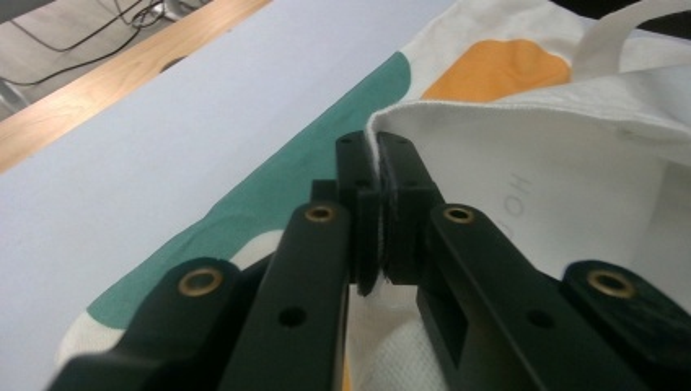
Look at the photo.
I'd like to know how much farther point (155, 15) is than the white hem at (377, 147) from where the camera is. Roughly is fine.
157cm
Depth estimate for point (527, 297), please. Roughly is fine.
6cm
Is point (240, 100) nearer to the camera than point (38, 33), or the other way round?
Point (240, 100)
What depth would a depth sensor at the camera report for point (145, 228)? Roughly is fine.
22cm
